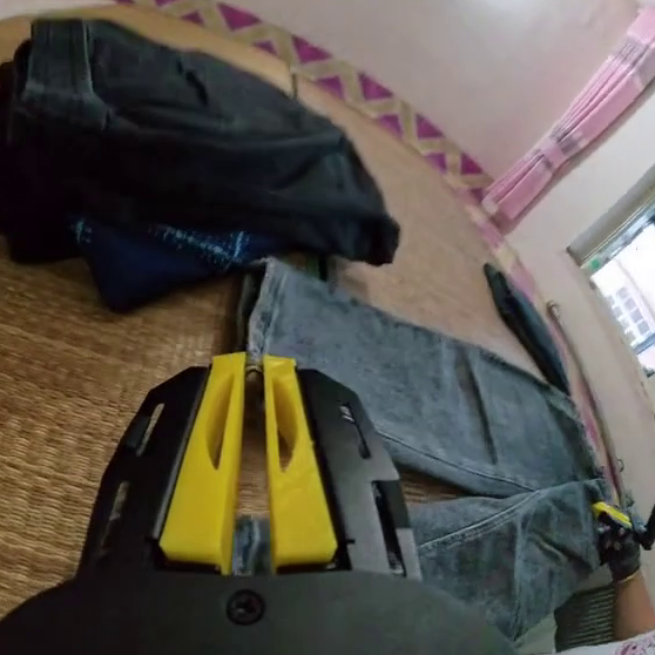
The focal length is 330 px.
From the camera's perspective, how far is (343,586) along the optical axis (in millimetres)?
48

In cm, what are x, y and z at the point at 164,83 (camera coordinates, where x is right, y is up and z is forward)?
(-14.5, 24.5, 24.9)

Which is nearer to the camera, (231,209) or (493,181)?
(231,209)

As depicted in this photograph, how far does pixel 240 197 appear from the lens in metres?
0.275

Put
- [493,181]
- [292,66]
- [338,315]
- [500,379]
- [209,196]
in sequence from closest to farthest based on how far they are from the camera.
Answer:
[209,196] < [338,315] < [500,379] < [292,66] < [493,181]

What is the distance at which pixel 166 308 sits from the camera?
0.261m

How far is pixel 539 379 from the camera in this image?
843 mm

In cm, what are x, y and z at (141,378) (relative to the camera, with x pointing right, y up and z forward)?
(-13.5, -3.6, 21.3)

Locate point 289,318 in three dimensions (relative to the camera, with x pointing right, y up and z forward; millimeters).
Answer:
(-37, 9, 326)

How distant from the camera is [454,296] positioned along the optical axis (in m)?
0.764

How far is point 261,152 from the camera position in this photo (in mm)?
272

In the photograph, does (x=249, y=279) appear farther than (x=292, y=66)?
No

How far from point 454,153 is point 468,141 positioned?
5.93 inches

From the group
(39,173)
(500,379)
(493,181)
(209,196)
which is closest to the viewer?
(39,173)

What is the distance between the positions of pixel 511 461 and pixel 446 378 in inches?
8.12

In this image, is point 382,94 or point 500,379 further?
point 382,94

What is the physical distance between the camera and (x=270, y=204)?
0.992 ft

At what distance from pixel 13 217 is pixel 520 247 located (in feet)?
9.263

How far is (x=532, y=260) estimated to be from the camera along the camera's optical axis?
2.230m

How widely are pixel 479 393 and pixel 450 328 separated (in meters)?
0.141

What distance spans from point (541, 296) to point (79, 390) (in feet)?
8.435

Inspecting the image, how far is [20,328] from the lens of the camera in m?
0.170

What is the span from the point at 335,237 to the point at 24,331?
33.8 centimetres
